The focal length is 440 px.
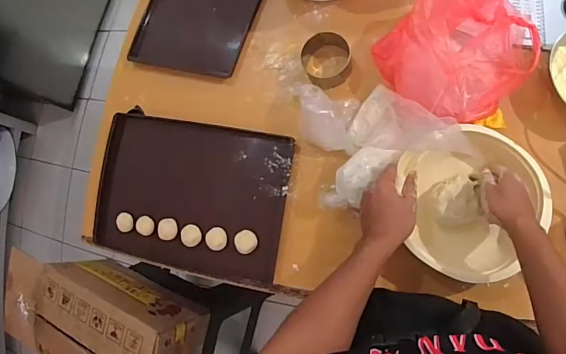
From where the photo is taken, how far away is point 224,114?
754 millimetres

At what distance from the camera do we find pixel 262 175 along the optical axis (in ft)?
2.373

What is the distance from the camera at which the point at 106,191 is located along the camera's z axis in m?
0.784

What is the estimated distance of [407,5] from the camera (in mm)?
705

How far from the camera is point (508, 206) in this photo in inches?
19.67

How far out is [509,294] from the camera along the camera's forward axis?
60.4cm

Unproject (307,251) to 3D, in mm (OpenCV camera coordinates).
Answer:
(36, 117, 689)

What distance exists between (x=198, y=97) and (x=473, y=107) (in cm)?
47.2

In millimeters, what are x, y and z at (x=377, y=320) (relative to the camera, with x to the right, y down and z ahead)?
(104, 167, 482)

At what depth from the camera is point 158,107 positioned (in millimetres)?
785

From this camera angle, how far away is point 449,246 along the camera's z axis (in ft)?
2.066

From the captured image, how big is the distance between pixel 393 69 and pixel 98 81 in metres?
1.423

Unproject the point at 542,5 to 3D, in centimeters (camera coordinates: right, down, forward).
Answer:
(44.4, -32.2, 64.1)

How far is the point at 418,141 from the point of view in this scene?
57.6cm
